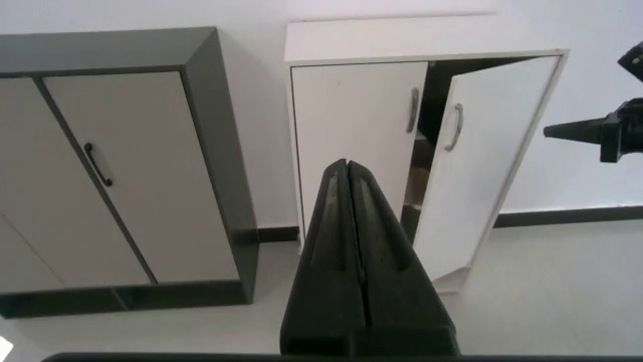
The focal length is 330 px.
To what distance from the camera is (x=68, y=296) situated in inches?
44.75

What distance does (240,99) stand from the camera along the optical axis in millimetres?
1020

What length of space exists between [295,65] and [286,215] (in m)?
0.782

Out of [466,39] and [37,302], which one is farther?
[37,302]

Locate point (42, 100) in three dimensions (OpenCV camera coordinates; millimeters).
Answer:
(-559, -174, 672)

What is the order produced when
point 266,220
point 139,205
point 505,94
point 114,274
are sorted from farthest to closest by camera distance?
point 266,220 → point 114,274 → point 139,205 → point 505,94

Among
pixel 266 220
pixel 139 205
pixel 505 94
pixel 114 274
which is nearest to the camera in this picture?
pixel 505 94

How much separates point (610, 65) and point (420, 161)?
737 mm

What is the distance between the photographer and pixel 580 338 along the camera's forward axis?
1089 mm

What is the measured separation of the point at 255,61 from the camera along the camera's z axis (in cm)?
95.1

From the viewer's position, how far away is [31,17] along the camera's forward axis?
85.1 centimetres

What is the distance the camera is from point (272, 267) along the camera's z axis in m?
1.302

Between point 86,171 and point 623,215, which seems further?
point 623,215

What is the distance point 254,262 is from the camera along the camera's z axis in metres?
1.283

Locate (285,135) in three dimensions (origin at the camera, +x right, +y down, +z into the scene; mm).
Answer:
(-111, -168, 1108)

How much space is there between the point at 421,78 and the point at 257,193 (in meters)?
0.769

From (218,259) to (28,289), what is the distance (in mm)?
646

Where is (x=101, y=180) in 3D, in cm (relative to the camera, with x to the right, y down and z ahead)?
(-52.1, -1.4, 79.9)

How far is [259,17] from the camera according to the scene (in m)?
0.879

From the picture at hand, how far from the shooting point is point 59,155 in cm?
75.6

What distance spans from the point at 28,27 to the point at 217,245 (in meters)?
0.752

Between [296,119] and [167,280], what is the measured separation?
0.720m

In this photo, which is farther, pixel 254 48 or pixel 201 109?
pixel 254 48
